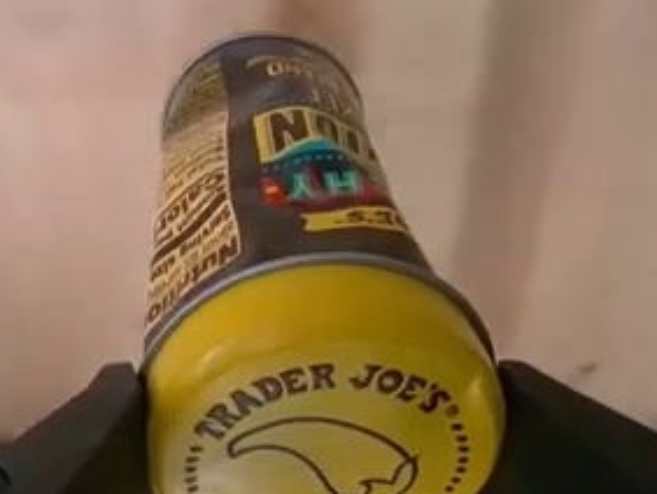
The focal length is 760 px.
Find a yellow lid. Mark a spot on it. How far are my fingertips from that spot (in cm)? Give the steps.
Where the fingertips would meet: at (314, 410), depth ~ 11.0 cm
Yellow lid: at (322, 376), depth ~ 8.5 cm
Ahead = object depth - fingertip depth = 8.5 - 11.0 = -2.5 cm
Right of the fingertips ~ -0.1 cm
Down from the fingertips ~ -0.8 cm
Distance = sqrt(ahead**2 + right**2 + down**2) = sqrt((-2.5)**2 + (-0.1)**2 + (-0.8)**2) = 2.6 cm
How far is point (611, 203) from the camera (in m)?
0.232
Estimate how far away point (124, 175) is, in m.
0.230
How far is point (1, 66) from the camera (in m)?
0.215
